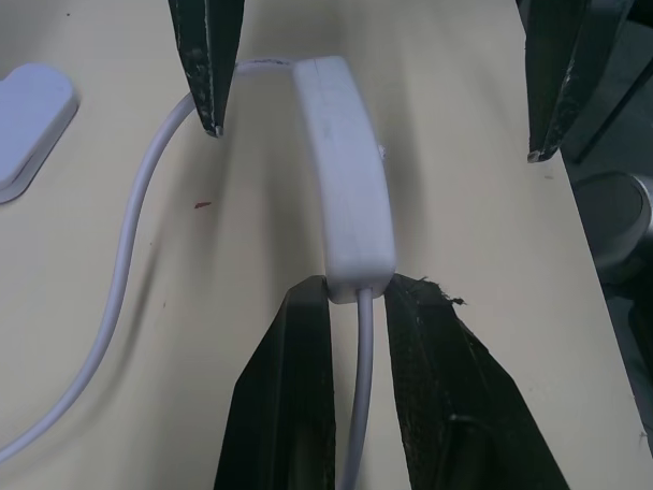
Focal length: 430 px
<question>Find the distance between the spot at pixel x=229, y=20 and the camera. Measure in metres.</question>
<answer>0.10 m</answer>
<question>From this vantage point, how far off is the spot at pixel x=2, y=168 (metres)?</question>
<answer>0.17 m</answer>
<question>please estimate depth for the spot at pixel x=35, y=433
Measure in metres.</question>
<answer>0.13 m</answer>
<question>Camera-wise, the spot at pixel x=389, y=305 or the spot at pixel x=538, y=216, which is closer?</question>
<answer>the spot at pixel x=389, y=305</answer>
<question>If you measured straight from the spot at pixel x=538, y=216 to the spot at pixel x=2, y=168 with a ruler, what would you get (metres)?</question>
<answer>0.23 m</answer>
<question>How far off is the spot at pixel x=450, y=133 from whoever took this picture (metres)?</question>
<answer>0.21 m</answer>
